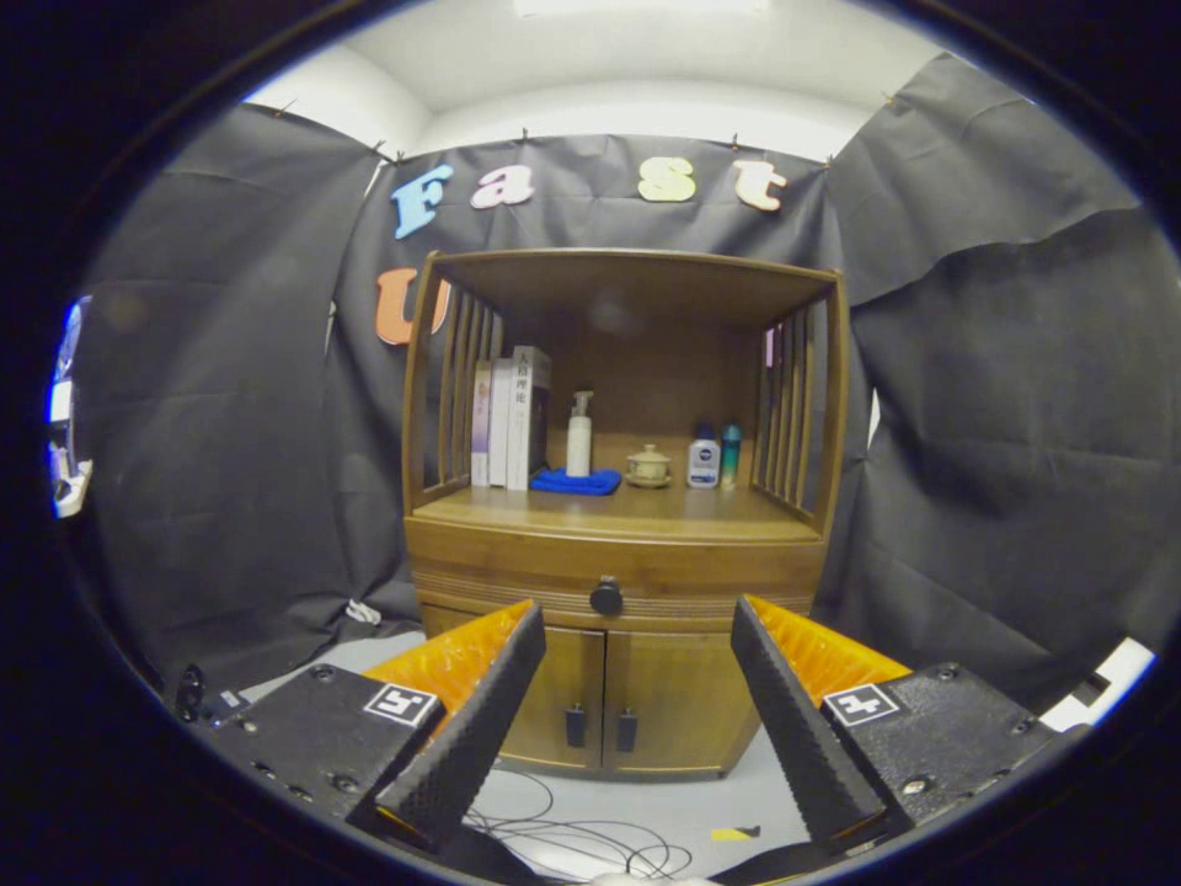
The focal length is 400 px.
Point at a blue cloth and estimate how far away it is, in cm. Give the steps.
Position in the image: (552, 481)
Edge pixels: (532, 481), (619, 483)
Size in the image = √((619 − 532)² + (483 − 481)²) = 87 px
True size ≈ 15.3 cm
Distance from the camera = focal length × true size / size in the image = 400 × 15.3 / 87 = 70.3 cm
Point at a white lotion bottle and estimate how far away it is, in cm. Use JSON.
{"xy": [580, 428], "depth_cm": 75.5}
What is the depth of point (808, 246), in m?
1.059
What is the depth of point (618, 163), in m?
1.039
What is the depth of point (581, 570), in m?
0.463
